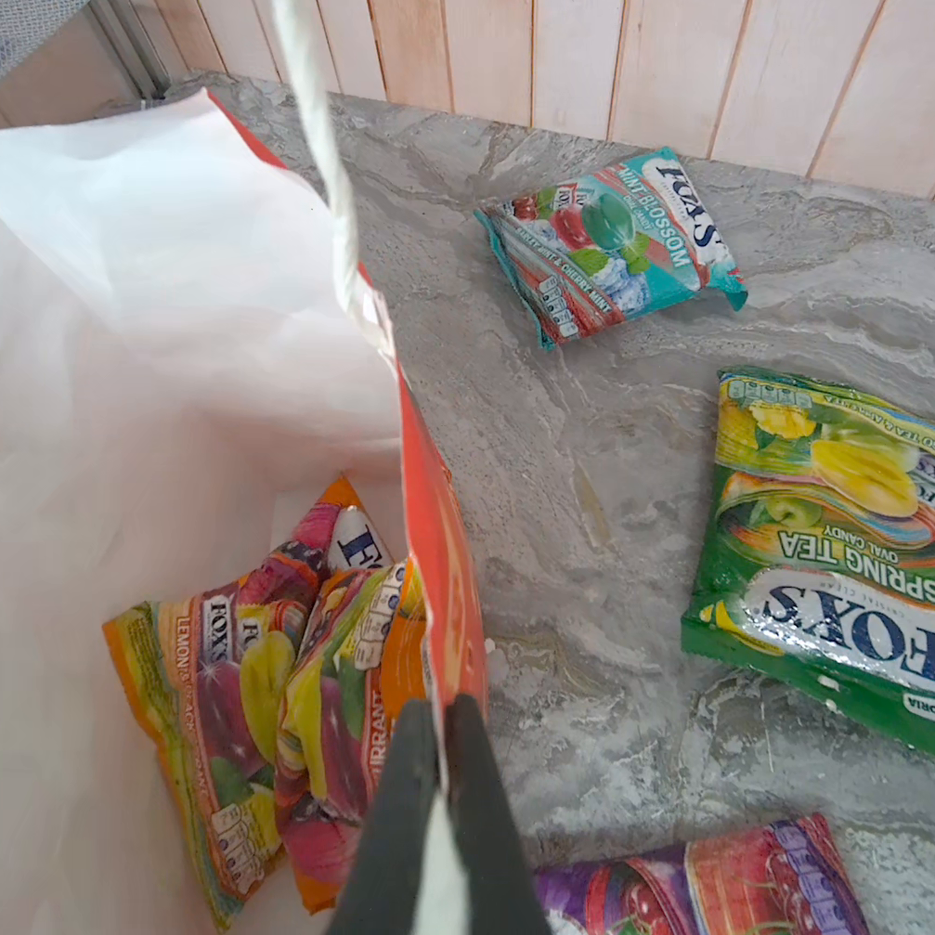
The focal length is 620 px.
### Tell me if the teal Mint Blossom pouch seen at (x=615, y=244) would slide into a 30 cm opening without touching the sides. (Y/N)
Y.

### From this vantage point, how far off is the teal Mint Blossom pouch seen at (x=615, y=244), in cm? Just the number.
40

